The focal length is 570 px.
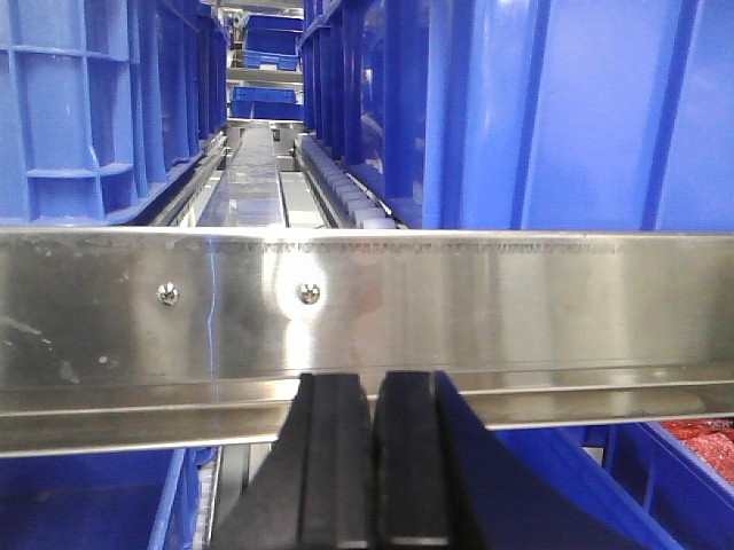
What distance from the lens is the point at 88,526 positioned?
83.9 centimetres

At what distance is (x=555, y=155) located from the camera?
261 mm

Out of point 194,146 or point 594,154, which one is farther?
point 194,146

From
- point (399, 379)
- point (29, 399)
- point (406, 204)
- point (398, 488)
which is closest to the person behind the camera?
point (398, 488)

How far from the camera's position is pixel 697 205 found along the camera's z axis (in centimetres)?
28.4

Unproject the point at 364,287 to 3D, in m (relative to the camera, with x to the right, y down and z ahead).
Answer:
(0.000, 0.014, 0.249)

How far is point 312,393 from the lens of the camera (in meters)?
0.10

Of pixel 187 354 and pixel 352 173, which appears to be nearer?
pixel 187 354

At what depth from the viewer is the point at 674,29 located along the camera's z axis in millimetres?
255

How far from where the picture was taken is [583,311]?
0.27 m

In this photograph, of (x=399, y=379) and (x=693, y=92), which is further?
(x=693, y=92)

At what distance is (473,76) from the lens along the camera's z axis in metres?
0.25

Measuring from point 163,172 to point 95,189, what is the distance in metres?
0.16

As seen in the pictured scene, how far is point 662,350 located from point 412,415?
0.23m

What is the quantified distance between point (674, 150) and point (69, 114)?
280 mm

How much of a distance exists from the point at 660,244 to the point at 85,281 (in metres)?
0.26

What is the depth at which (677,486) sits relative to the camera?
2.532 feet

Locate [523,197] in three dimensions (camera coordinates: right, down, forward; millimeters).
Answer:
(71, -25, 255)

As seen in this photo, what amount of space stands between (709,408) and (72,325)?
0.977 feet

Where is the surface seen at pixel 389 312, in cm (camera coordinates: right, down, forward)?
(1.1, 2.6, 25.2)

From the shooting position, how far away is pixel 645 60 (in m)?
0.26

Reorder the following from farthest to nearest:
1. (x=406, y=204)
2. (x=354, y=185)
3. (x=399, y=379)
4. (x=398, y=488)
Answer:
(x=354, y=185)
(x=406, y=204)
(x=399, y=379)
(x=398, y=488)

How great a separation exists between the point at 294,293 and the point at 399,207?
0.320ft
